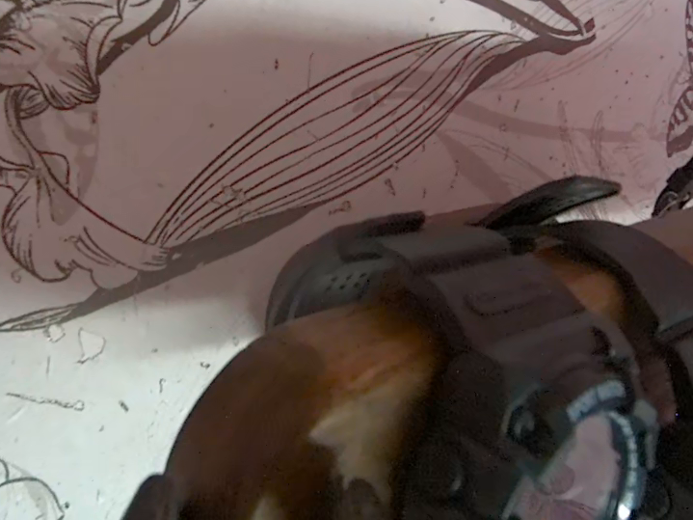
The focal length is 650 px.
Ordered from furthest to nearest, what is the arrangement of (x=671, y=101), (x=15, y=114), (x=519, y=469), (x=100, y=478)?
(x=671, y=101), (x=100, y=478), (x=15, y=114), (x=519, y=469)

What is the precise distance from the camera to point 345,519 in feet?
0.297

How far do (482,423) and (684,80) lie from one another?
319mm

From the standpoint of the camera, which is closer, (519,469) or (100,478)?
(519,469)

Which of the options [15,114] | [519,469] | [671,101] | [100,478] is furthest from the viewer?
[671,101]

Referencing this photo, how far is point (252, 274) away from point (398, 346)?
92 mm

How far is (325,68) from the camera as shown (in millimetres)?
205

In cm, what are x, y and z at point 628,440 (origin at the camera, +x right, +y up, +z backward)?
(4.5, -2.6, -12.0)

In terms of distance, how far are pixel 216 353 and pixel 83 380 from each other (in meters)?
0.038

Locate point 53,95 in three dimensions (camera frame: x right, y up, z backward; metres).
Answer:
(-0.073, 0.038, -0.150)

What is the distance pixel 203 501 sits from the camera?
9.3 cm

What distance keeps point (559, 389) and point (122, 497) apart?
0.115 meters

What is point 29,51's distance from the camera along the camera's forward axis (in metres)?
0.145

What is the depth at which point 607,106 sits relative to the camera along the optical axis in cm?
31.1

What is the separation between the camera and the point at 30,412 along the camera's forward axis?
15.3 centimetres

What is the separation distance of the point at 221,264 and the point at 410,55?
10.1 centimetres

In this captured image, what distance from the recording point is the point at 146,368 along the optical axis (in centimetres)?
17.2

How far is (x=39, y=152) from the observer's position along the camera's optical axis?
0.490ft

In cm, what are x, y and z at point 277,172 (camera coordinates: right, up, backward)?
(-2.2, 2.6, -19.4)

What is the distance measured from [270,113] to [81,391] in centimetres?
8.9

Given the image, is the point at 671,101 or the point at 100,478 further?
the point at 671,101

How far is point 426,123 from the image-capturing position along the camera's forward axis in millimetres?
235
